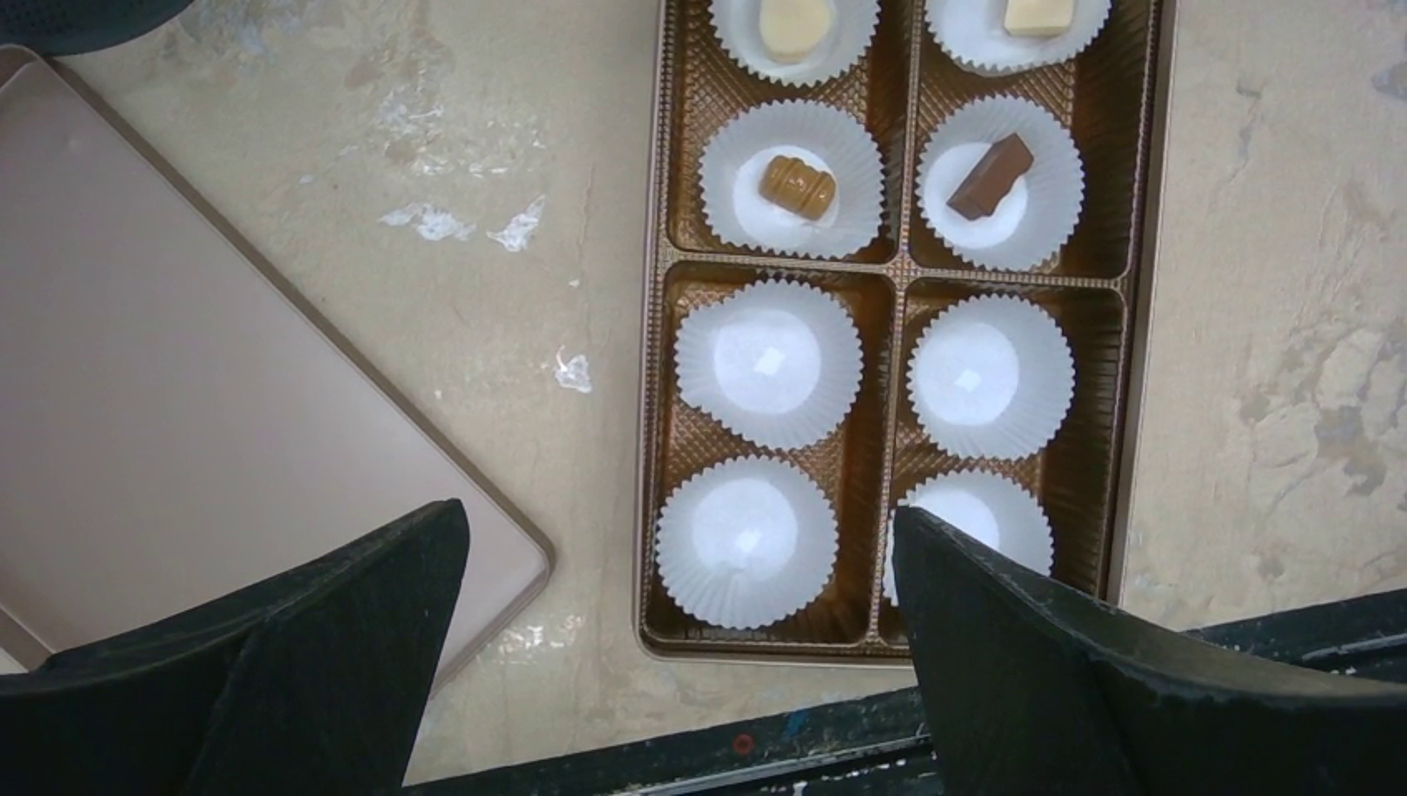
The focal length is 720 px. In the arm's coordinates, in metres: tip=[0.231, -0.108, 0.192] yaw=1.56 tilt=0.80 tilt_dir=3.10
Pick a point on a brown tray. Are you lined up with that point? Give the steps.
Brown tray: at (906, 87)
Where the gripper would land if lowered straight down: (681, 442)
Gap right in the image ≈ 0.088 m
Gap up in the image ≈ 0.144 m
Image right, in the arm's axes = (cos(yaw), sin(yaw)) = (cos(1.56), sin(1.56)) = (0.011, 1.000)
Image up, in the arm's axes = (-sin(yaw), cos(yaw)) = (-1.000, 0.011)
Move = gap right × image right + gap up × image up = 0.088 × (0.011, 1.000) + 0.144 × (-1.000, 0.011) = (-0.143, 0.090) m
New position = tip + move = (0.231, -0.108) + (-0.143, 0.090) = (0.088, -0.018) m
Length of the move = √((-0.143)² + 0.090²) = 0.169 m
Lined up (within 0.02 m)? 0.169 ≥ 0.02, so no
